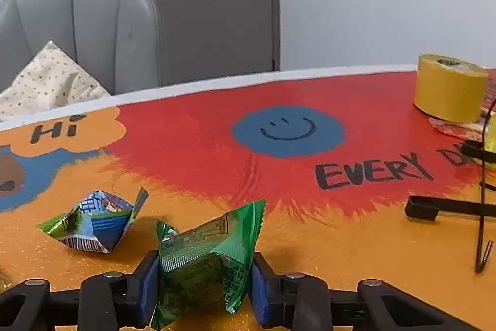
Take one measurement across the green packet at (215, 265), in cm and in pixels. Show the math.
Physical size ≈ 3.2 cm
Opposite edges: (160, 262), (249, 267)
Size in pixels = sqrt((249 - 160)^2 + (267 - 262)^2) = 89 px
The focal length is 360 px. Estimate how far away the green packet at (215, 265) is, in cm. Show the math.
Depth = focal length * physical size / size in pixels = 360 * 3.2 / 89 = 12.9 cm
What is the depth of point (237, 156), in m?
0.266
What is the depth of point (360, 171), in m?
0.239
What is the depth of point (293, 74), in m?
0.405
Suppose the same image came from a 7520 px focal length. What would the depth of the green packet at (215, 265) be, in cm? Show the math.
Depth = focal length * physical size / size in pixels = 7520 * 3.2 / 89 = 270.4 cm
